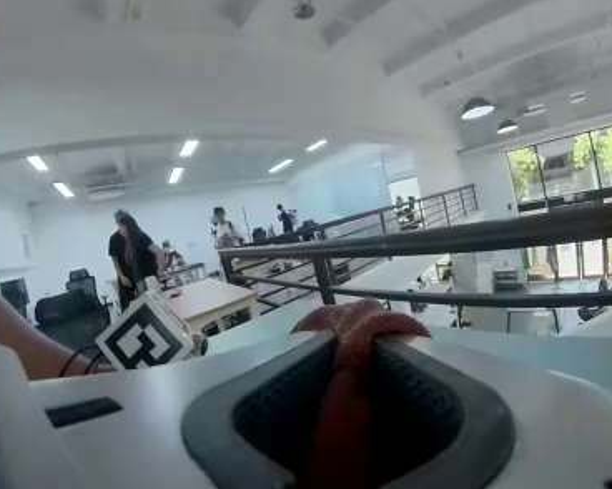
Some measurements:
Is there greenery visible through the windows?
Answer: Yes, green leaves can be seen through the windows.
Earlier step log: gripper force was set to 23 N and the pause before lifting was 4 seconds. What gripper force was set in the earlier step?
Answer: The gripper force was set to 23 N.
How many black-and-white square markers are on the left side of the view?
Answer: There is one black-and-white square marker.
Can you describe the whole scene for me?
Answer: The view is of a bright, white-walled indoor space with ceiling lights, desks and office chairs, and several people in the background. A dark metal railing runs across the middle, with a lower area and large windows beyond it on the right. In the foreground is a pale surface with a dark-rimmed opening and a reddish-brown textured item draped into it.
What is the depth value of the spot at pixel (x=526, y=24) (cm)? Answer in a sentence.
Answer: It's roughly 217 cm from the lens.
